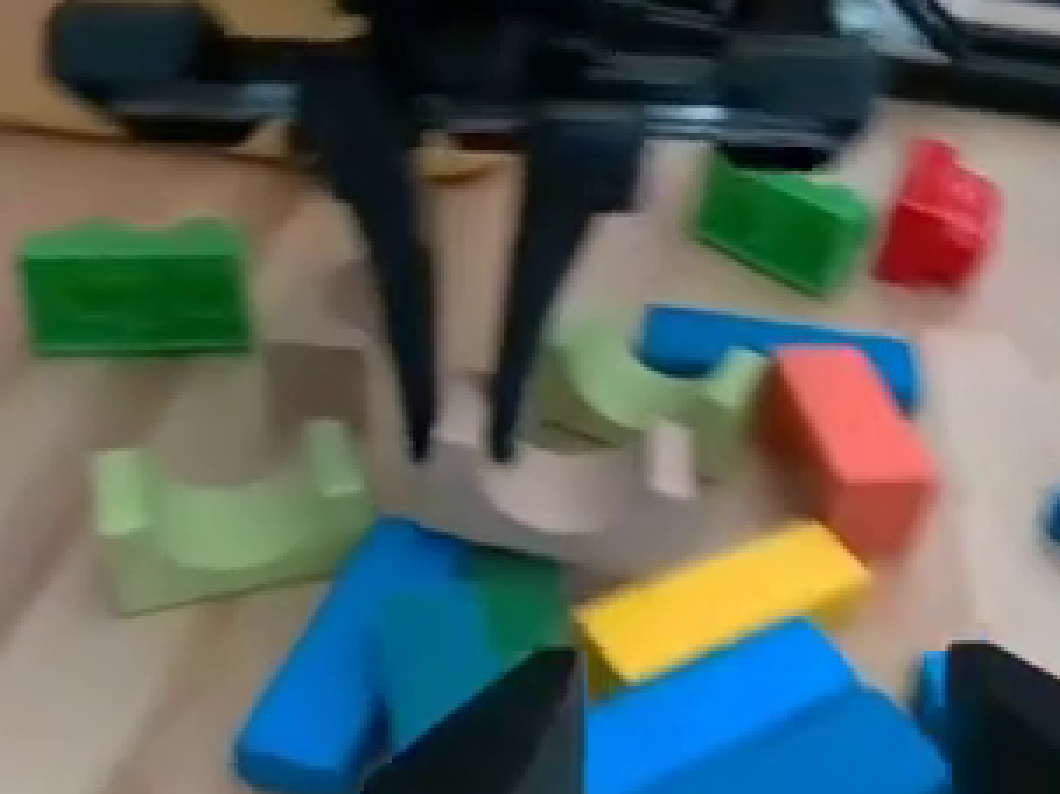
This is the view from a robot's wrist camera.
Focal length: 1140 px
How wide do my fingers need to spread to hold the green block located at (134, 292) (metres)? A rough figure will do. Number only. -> 0.04
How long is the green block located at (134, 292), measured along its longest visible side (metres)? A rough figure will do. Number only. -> 0.06
